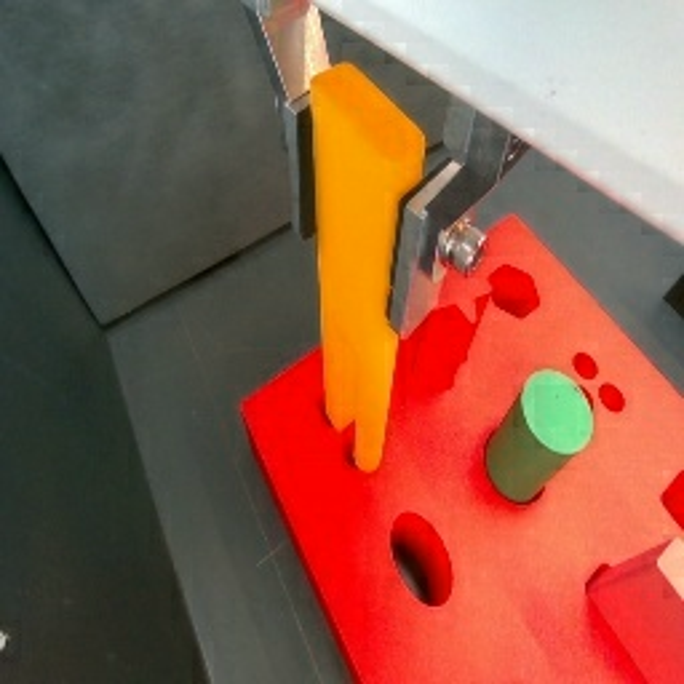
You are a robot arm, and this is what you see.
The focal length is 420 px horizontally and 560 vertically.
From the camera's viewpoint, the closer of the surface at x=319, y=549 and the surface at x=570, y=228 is the surface at x=319, y=549.
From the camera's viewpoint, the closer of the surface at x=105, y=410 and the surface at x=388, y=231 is the surface at x=388, y=231.
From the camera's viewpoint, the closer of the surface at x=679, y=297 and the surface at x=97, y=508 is the surface at x=97, y=508.
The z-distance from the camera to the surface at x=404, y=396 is 250mm.
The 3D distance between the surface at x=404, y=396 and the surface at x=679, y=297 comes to 264mm.
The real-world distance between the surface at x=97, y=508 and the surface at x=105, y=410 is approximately 67mm.
